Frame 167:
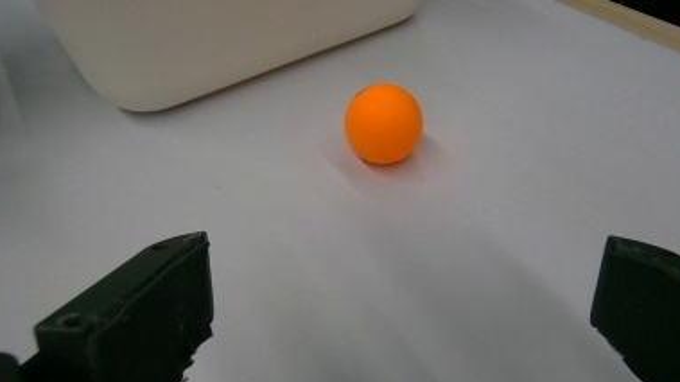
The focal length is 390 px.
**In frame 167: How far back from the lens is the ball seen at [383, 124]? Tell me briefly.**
18.5 cm.

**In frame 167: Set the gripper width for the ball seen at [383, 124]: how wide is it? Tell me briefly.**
Roughly 3.8 cm.

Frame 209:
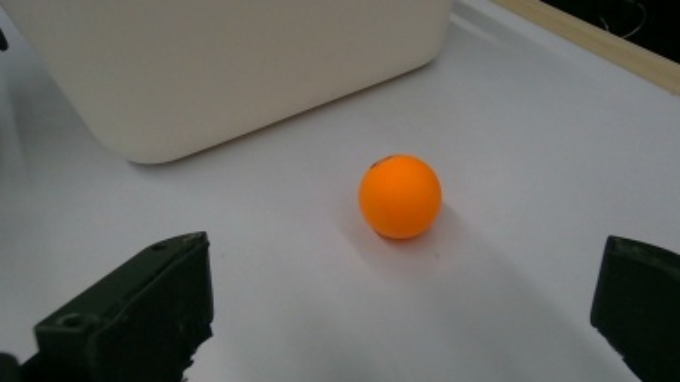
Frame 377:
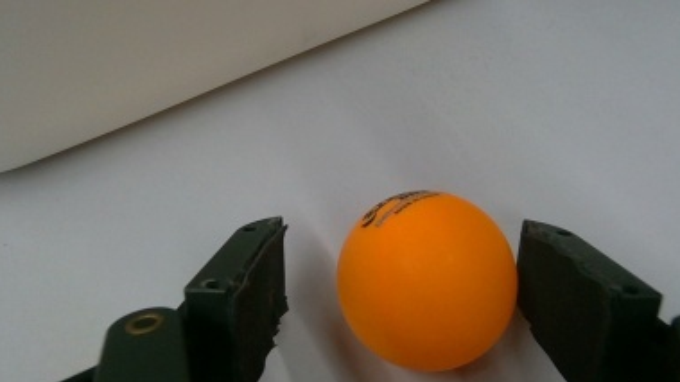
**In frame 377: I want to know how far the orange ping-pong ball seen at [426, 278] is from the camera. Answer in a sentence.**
It's 7.4 cm away.

